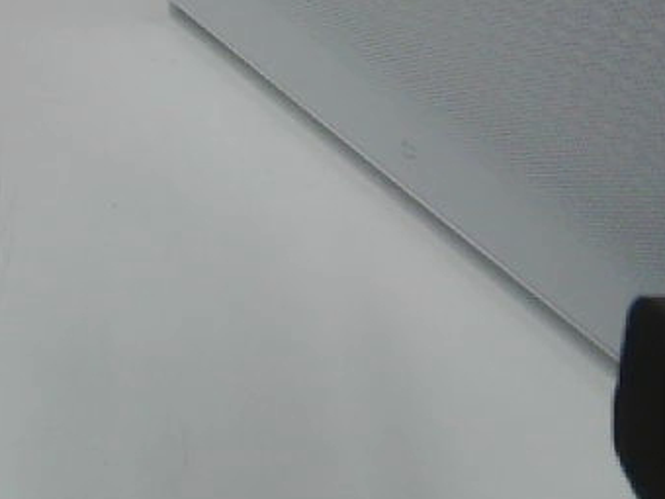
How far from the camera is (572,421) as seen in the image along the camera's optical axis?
41.1 centimetres

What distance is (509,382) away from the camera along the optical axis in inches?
16.43

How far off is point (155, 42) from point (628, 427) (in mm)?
429

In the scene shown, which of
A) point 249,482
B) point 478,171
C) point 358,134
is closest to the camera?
point 249,482

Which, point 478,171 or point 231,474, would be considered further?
point 478,171

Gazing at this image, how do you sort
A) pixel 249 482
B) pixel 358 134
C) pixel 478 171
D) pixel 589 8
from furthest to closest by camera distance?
pixel 358 134, pixel 478 171, pixel 249 482, pixel 589 8

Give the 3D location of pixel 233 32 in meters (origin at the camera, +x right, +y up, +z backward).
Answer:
(-0.052, 0.114, -0.499)

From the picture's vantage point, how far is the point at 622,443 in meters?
0.130

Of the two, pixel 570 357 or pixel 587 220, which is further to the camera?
pixel 570 357

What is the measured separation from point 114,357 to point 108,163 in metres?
0.106

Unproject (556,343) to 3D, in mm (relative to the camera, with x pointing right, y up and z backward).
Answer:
(95, -39, -432)

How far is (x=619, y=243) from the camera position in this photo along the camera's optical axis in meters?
0.383

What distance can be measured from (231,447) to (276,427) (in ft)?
0.065

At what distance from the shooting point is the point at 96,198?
447mm

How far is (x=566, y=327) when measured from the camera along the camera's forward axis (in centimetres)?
43.8

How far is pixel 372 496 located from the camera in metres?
0.382

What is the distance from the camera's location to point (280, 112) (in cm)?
49.2

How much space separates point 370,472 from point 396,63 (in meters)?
0.170

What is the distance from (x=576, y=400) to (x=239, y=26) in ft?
0.789

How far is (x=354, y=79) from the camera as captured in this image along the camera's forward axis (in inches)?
17.58

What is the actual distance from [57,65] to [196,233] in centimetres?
13.3

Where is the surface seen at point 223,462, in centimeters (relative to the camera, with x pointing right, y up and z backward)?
(-4.2, -8.1, -38.0)

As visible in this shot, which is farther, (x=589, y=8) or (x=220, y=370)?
(x=220, y=370)
